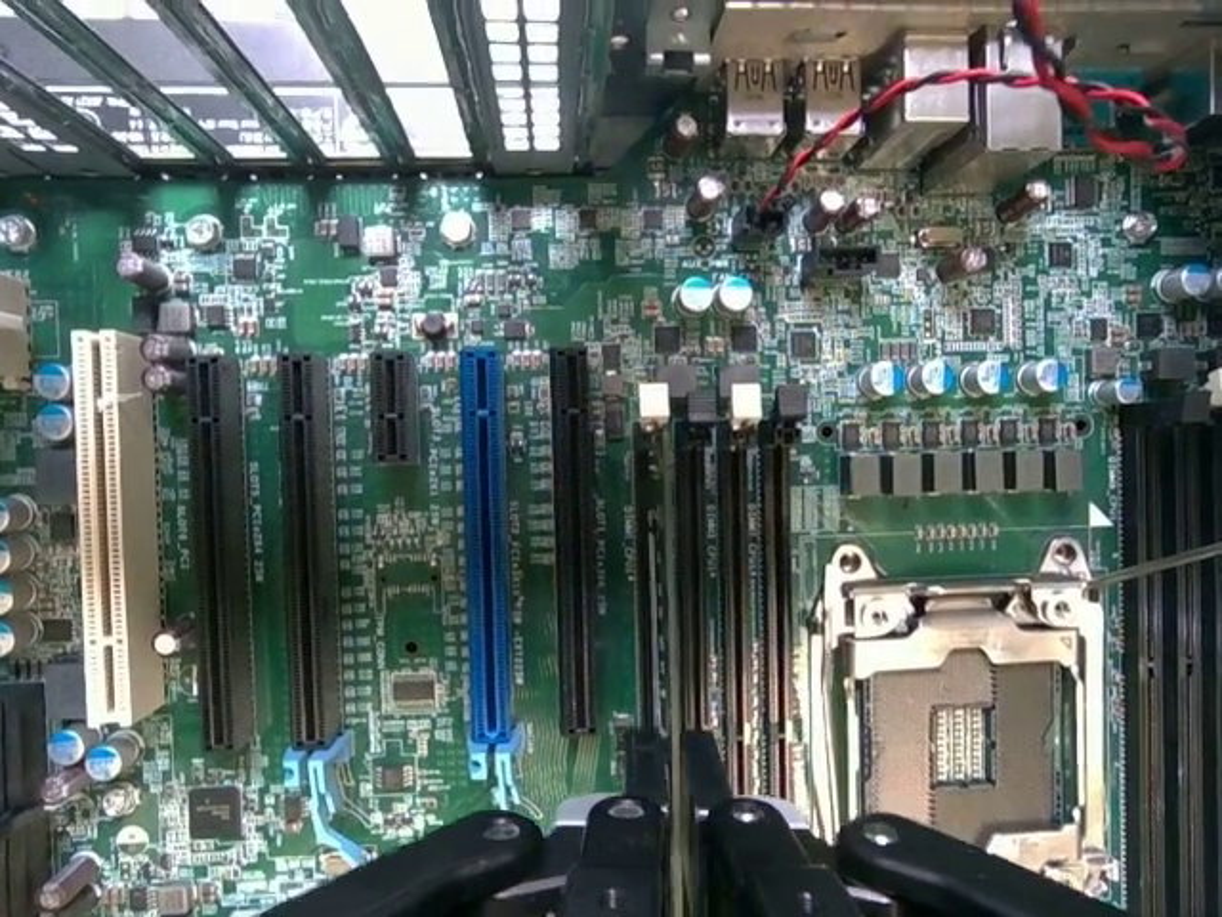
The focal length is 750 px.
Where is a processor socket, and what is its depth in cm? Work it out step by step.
Pixel: (963, 726)
Edge pixels: (812, 723), (1106, 715)
Apparent size = sqrt((1106 - 812)^2 + (723 - 715)^2) = 294 px
True size ≈ 7.7 cm
Depth = focal length * true size / apparent size = 750 * 7.7 / 294 = 19.6 cm
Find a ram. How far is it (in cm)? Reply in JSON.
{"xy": [671, 610], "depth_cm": 18.0}
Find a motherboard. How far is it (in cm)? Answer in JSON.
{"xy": [422, 650], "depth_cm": 18.0}
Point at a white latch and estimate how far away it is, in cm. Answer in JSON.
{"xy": [655, 404], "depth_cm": 16.3}
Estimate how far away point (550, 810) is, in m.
0.182
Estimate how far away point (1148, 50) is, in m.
0.165
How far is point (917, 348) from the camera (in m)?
0.185
